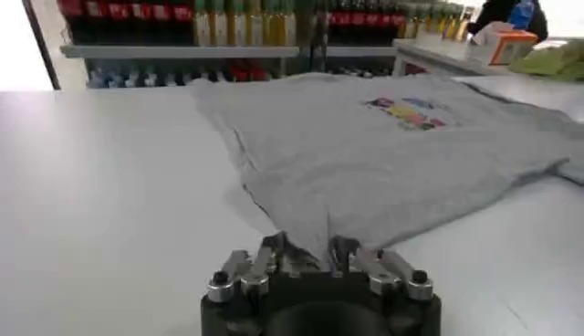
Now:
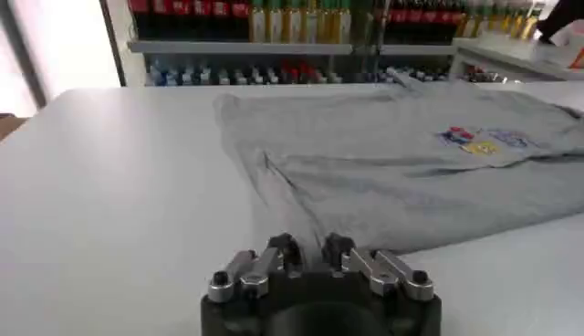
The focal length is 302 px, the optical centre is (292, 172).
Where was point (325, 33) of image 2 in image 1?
[271, 36]
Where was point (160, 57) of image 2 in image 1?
[101, 63]
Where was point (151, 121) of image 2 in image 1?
[51, 122]
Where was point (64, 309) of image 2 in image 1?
out of view
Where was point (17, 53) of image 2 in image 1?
out of view
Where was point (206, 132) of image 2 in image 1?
[111, 131]
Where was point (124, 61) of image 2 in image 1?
[59, 67]
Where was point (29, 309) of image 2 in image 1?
out of view
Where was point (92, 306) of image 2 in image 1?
out of view
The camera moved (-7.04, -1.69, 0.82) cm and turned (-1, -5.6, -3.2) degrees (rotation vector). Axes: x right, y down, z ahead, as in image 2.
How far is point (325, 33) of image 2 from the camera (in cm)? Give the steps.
In image 1: (271, 36)
Lens distortion: small
Without the rotation = (271, 36) rotated by (1, 5.6, 3.2) degrees = (308, 30)
Disparity in x = 308 - 325 = -17 px
Pixels from centre = 308 - 292 = 16 px
Depth = (focal length * move right - pixels from centre * move ahead) / disparity = (302 * (-7.04) - 16 * 0.82) / (-17) = (-2126.08 - 13.12) / (-17) = -2139.2 / (-17) = 125.8 cm
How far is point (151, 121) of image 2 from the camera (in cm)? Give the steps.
In image 1: (51, 122)
Lens distortion: small
Without the rotation = (51, 122) rotated by (1, 5.6, 3.2) degrees = (98, 108)
Disparity in x = 98 - 151 = -53 px
Pixels from centre = 98 - 292 = -194 px
Depth = (focal length * move right - pixels from centre * move ahead) / disparity = (302 * (-7.04) - (-194) * 0.82) / (-53) = (-2126.08 - (-159.08)) / (-53) = -1967 / (-53) = 37.1 cm
